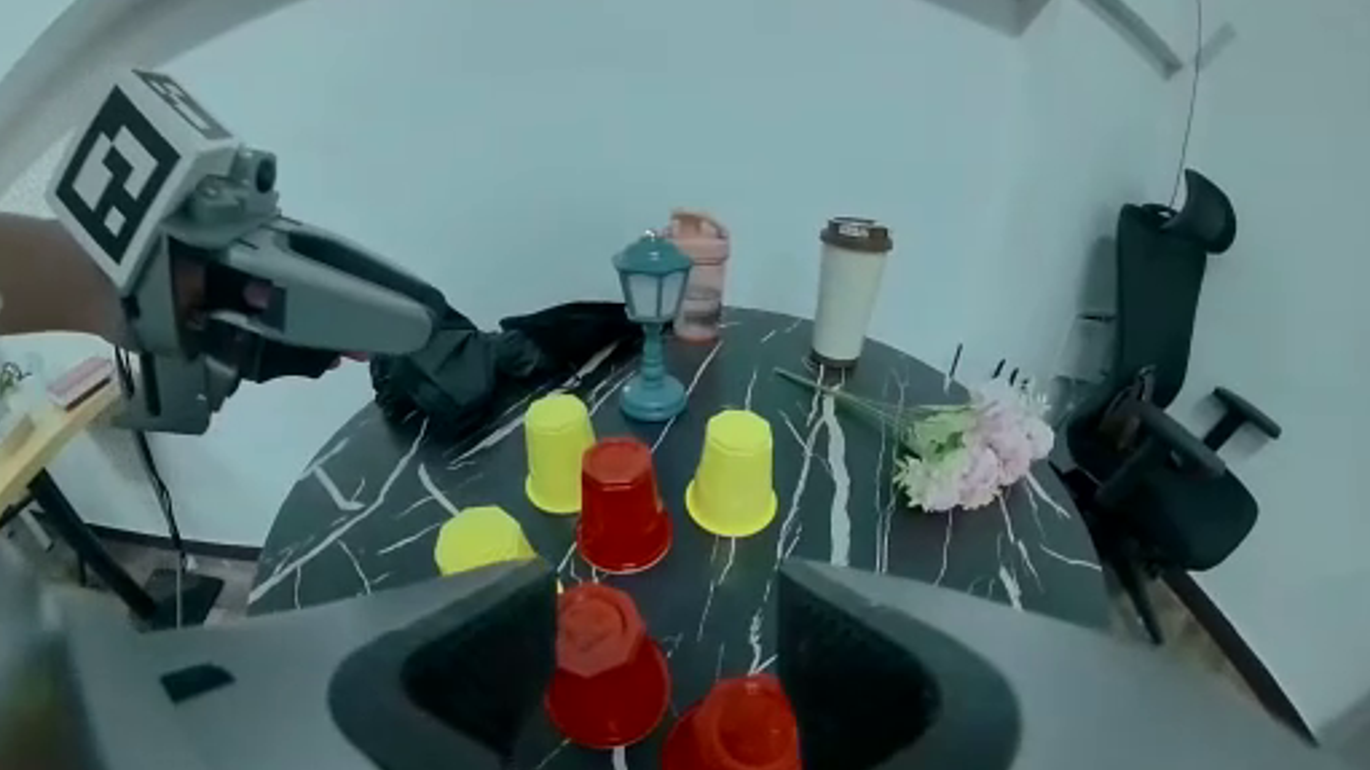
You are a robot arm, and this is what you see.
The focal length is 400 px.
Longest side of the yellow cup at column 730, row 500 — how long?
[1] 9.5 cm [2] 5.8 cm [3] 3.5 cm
1
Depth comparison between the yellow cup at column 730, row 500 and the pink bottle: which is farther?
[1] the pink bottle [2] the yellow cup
1
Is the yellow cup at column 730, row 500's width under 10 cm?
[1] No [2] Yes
2
